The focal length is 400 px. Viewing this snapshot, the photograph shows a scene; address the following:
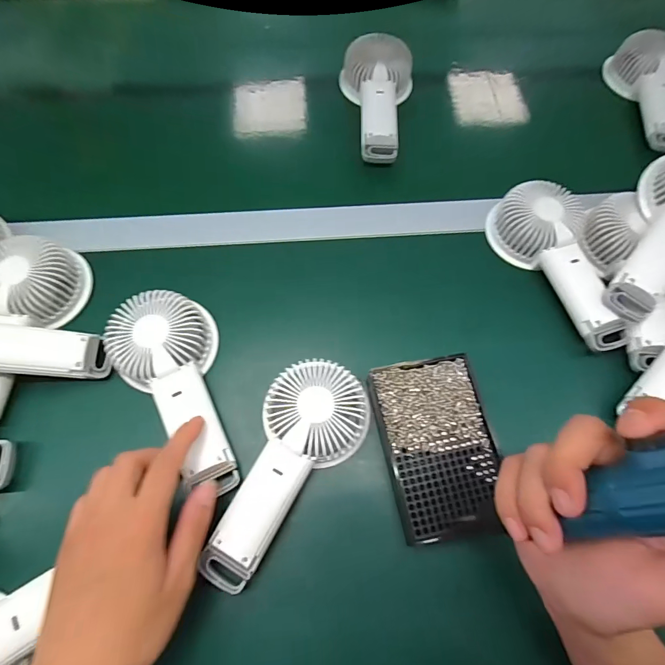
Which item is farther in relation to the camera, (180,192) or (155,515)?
(180,192)

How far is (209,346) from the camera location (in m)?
0.359

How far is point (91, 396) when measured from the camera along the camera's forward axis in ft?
1.375

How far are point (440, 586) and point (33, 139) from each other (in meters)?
1.296

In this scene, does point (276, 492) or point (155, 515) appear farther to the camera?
point (276, 492)

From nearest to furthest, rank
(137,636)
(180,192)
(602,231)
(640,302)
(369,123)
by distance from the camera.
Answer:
1. (137,636)
2. (640,302)
3. (602,231)
4. (369,123)
5. (180,192)

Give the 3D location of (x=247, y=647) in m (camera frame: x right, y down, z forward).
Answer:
(-0.061, 0.225, 0.285)

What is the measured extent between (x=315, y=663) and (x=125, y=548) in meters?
0.159

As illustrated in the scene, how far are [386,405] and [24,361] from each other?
29.6 centimetres

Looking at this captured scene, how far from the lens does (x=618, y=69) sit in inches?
19.83

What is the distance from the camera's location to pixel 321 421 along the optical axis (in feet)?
1.018

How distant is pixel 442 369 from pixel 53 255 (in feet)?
1.179

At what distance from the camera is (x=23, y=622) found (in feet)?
0.862

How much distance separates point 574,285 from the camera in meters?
0.370

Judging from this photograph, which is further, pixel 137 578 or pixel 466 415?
pixel 466 415

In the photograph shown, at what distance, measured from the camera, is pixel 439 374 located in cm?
34.4

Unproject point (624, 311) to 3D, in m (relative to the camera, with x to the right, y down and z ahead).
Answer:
(0.256, -0.018, 0.349)

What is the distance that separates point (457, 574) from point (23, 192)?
4.007 feet

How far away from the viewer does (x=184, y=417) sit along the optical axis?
0.317 metres

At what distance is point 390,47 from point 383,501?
48.5 cm

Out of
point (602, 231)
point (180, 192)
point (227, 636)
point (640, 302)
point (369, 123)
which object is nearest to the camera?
point (227, 636)

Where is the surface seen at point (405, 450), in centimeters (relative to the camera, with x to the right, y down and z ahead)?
(6.0, 9.6, 32.6)

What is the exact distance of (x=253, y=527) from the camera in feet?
0.945
